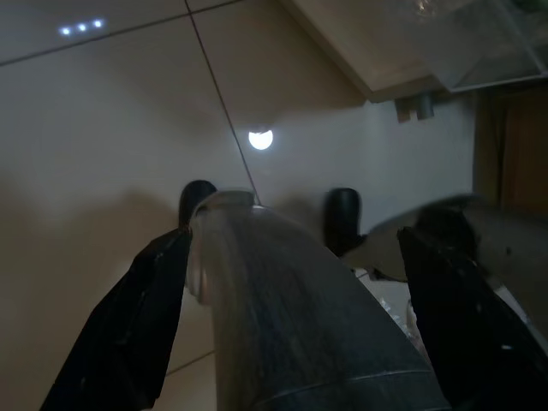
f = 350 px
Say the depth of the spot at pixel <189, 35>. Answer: The depth of the spot at pixel <189, 35> is 56.2 cm.
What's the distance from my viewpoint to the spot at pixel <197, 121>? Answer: The photo places the spot at pixel <197, 121> at a depth of 57.7 cm.
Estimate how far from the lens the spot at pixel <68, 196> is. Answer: The distance from the camera to the spot at pixel <68, 196> is 52.9 cm.
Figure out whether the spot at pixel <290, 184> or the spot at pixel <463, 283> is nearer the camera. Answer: Between the spot at pixel <463, 283> and the spot at pixel <290, 184>, the one that comes first in depth is the spot at pixel <463, 283>.
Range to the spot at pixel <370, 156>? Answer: The spot at pixel <370, 156> has a depth from the camera of 69.1 cm.
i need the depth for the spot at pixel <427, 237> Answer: Seen from the camera, the spot at pixel <427, 237> lies at a depth of 10.1 cm.
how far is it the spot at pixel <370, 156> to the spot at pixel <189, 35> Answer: Between the spot at pixel <370, 156> and the spot at pixel <189, 35>, the distance is 39.7 cm.
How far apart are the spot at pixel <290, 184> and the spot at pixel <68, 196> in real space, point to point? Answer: The real-world distance between the spot at pixel <290, 184> and the spot at pixel <68, 196> is approximately 36.5 cm.
